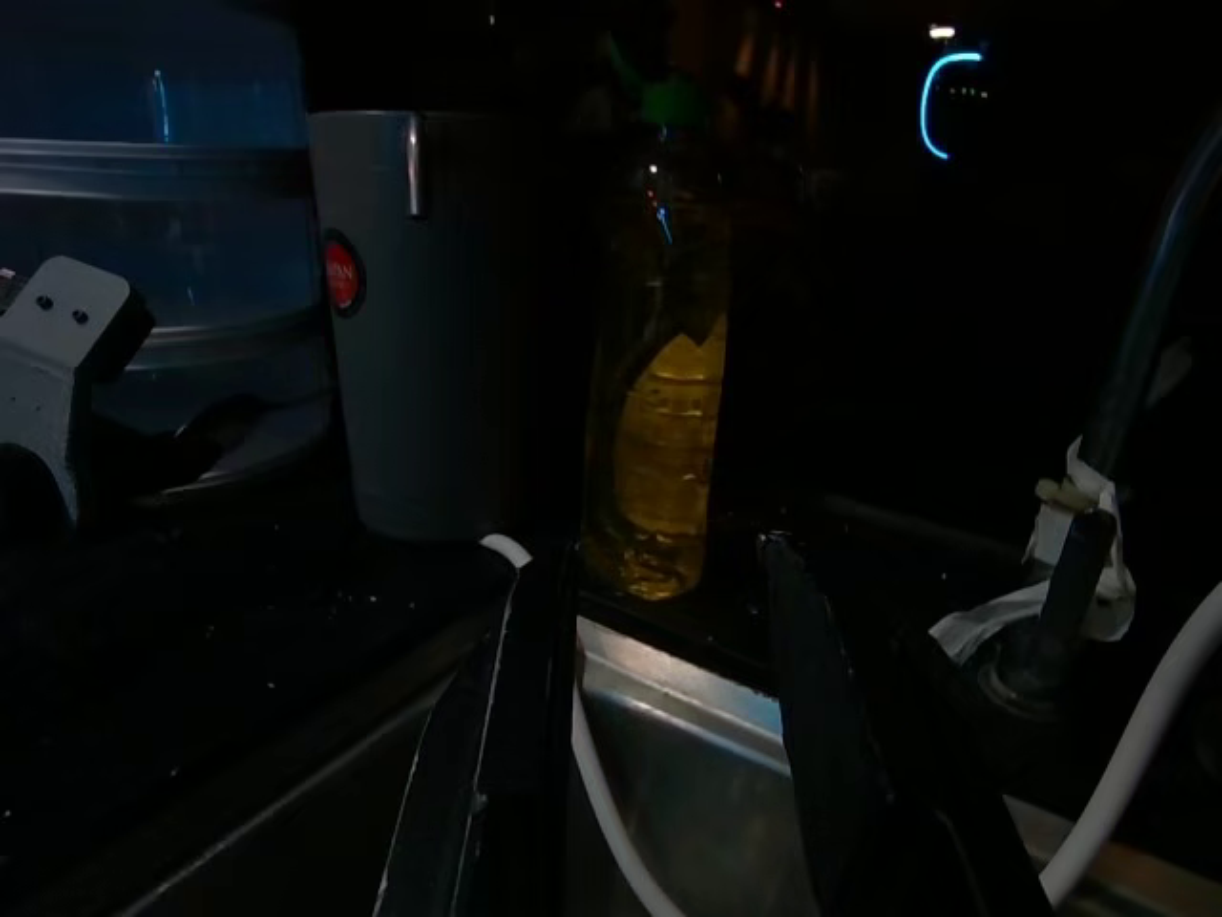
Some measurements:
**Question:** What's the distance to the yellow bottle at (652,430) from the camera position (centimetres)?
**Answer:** 42.1 centimetres

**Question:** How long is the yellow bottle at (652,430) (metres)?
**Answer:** 0.266 metres

